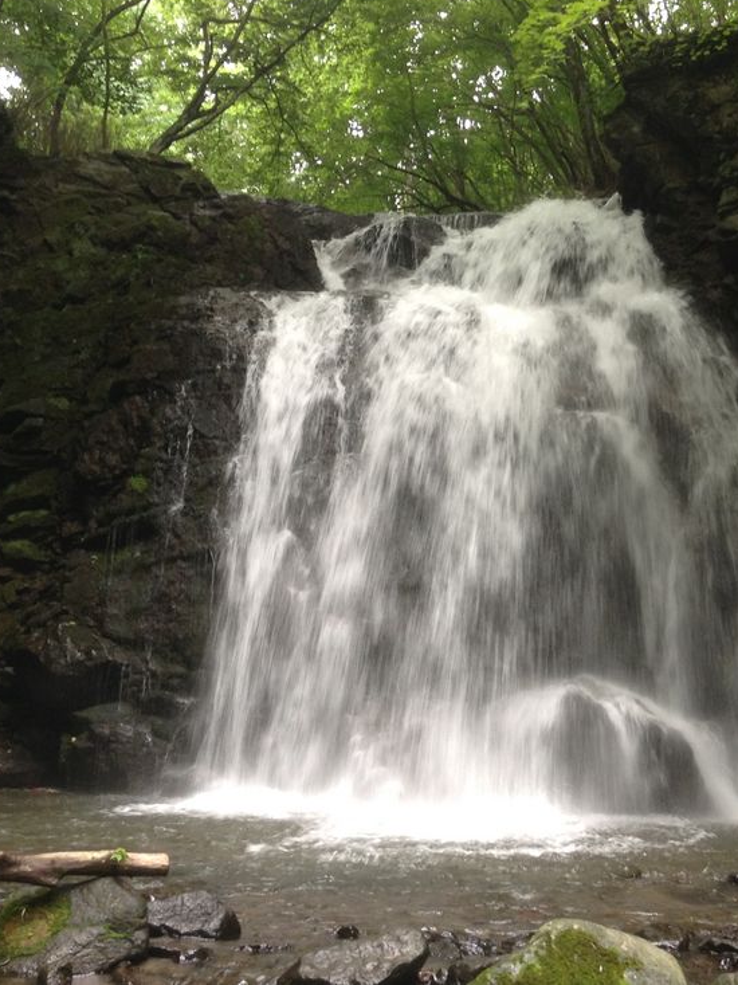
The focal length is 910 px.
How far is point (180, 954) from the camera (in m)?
4.03
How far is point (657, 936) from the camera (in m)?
4.34
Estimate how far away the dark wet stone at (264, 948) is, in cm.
416.4
